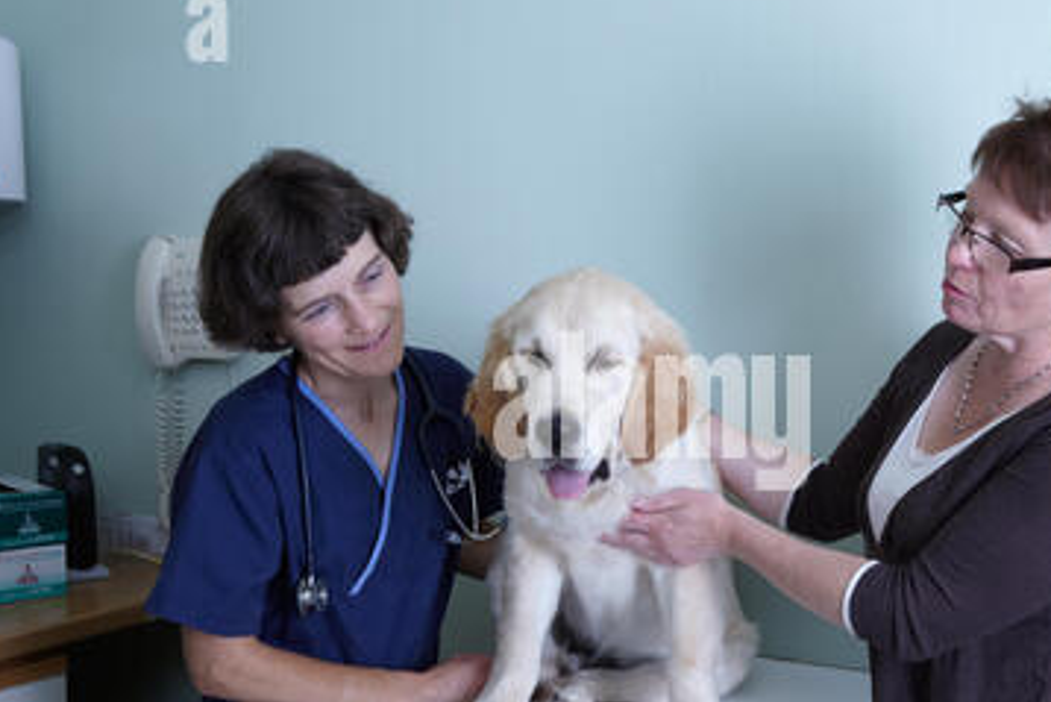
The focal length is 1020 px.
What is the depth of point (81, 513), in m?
2.090
